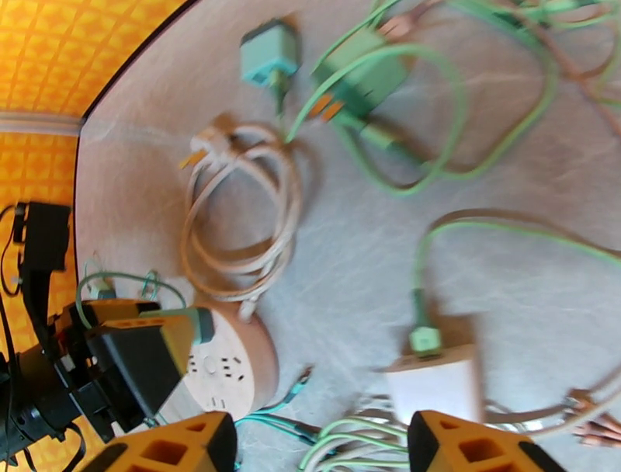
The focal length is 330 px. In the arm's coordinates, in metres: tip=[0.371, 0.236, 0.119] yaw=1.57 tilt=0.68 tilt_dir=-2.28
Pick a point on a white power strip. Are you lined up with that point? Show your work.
White power strip: at (231, 377)
Going straight down, the gripper lands at: (416, 337)
Offset right in the picture ≈ -0.134 m
Offset up in the picture ≈ -0.051 m
Picture right, in the arm's axes = (cos(yaw), sin(yaw)) = (cos(1.57), sin(1.57)) = (0.001, 1.000)
Picture up, in the arm's axes = (-sin(yaw), cos(yaw)) = (-1.000, 0.001)
Move = offset right × picture right + offset up × picture up = -0.134 × (0.001, 1.000) + (-0.051) × (-1.000, 0.001) = (0.051, -0.134) m
Target = tip + move = (0.371, 0.236) + (0.051, -0.134) = (0.422, 0.102) m
Distance to move = √(0.051² + (-0.134)²) = 0.143 m
Lined up (within 0.02 m)? 0.143 ≥ 0.02, so no
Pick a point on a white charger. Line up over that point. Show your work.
White charger: at (442, 384)
Going straight down, the gripper lands at: (416, 337)
Offset right in the picture ≈ 0.019 m
Offset up in the picture ≈ -0.022 m
Picture right, in the arm's axes = (cos(yaw), sin(yaw)) = (cos(1.57), sin(1.57)) = (0.001, 1.000)
Picture up, in the arm's axes = (-sin(yaw), cos(yaw)) = (-1.000, 0.001)
Move = offset right × picture right + offset up × picture up = 0.019 × (0.001, 1.000) + (-0.022) × (-1.000, 0.001) = (0.022, 0.019) m
Target = tip + move = (0.371, 0.236) + (0.022, 0.019) = (0.393, 0.255) m
Distance to move = √(0.022² + 0.019²) = 0.029 m
Already lined up (within 0.02 m)? 0.029 ≥ 0.02, so no
